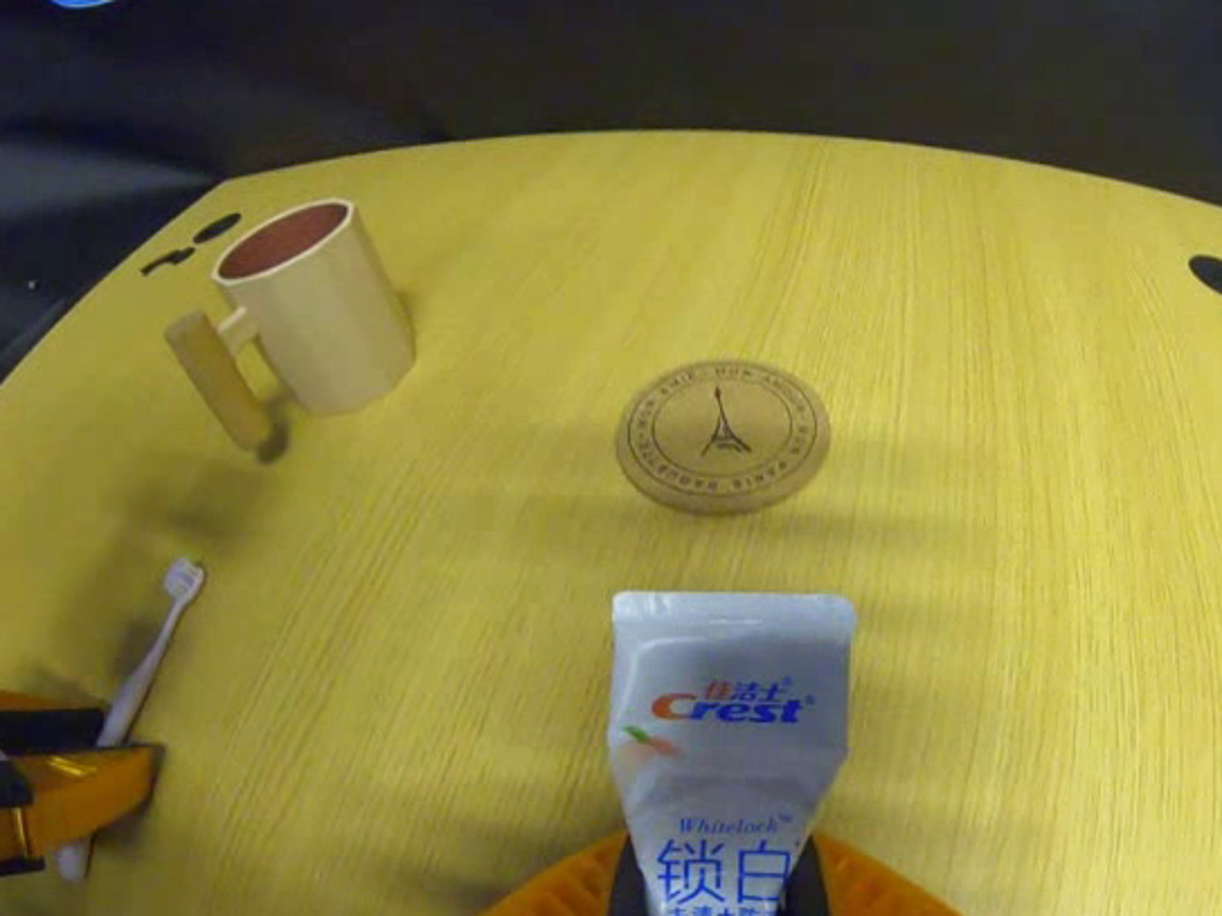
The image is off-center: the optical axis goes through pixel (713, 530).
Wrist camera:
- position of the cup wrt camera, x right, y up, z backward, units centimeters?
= -18.7, 12.2, -28.7
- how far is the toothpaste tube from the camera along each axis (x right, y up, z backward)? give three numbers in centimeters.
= 0.4, -2.8, -14.0
